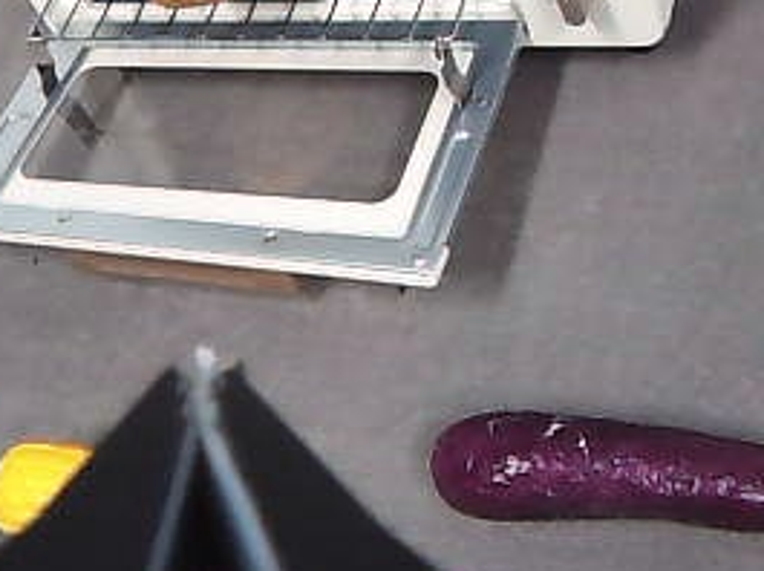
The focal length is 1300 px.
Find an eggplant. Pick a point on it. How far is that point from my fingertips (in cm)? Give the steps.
Where the fingertips would meet: at (209, 396), depth ≈ 13.4 cm
Eggplant: at (511, 465), depth ≈ 50.1 cm
Ahead = object depth - fingertip depth = 50.1 - 13.4 = 36.7 cm
Right of the fingertips ≈ 11.6 cm
Down from the fingertips ≈ 9.7 cm
Distance = √(ahead² + right² + down²) = √(36.7² + 11.6² + 9.7²) = 39.7 cm
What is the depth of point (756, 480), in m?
0.470
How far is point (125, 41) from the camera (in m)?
0.737
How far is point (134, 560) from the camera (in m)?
0.090
